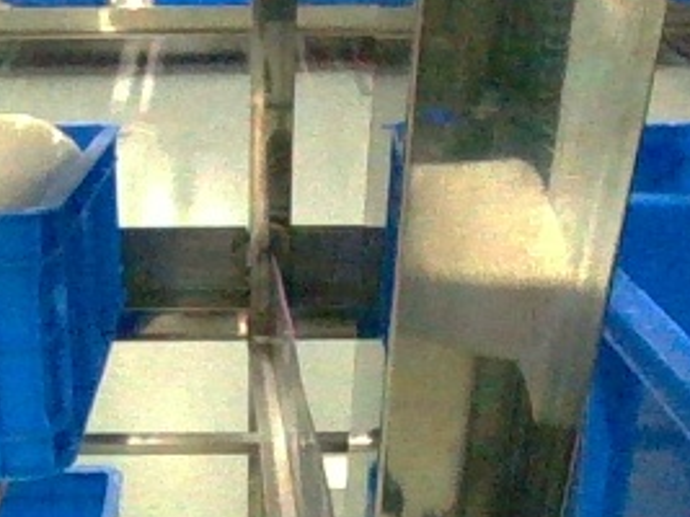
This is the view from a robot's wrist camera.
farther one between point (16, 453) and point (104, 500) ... Point (104, 500)
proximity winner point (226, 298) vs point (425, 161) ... Point (425, 161)
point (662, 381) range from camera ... 0.36 meters
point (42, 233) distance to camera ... 0.56 meters
